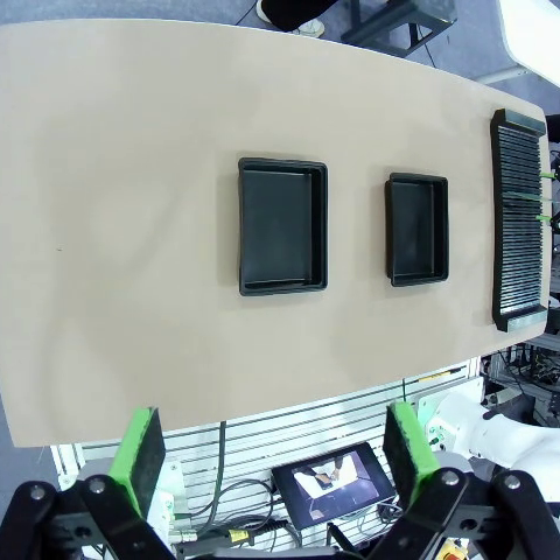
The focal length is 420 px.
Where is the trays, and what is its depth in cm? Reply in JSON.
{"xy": [282, 225], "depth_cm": 61.7}
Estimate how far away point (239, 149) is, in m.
0.574
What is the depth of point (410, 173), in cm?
70.2
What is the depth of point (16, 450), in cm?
126.9
